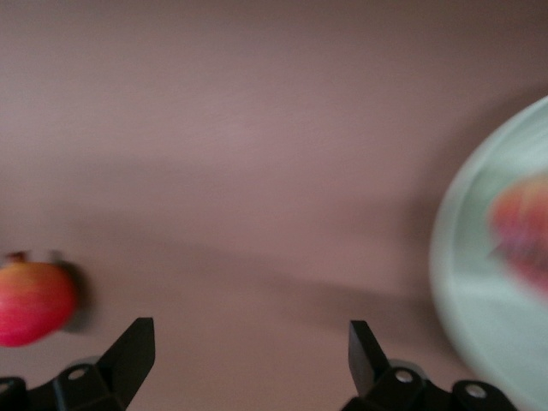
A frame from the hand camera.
measured depth of the spot at pixel (x=73, y=238)	34.0 cm
closest between the spot at pixel (x=92, y=40) and the spot at pixel (x=484, y=377)	the spot at pixel (x=484, y=377)
the spot at pixel (x=191, y=282) depth value	30.7 cm
range the spot at pixel (x=484, y=377) to the spot at pixel (x=92, y=40)	43.8 cm
closer to camera (the spot at pixel (x=515, y=261) vs the spot at pixel (x=107, y=190))	the spot at pixel (x=515, y=261)
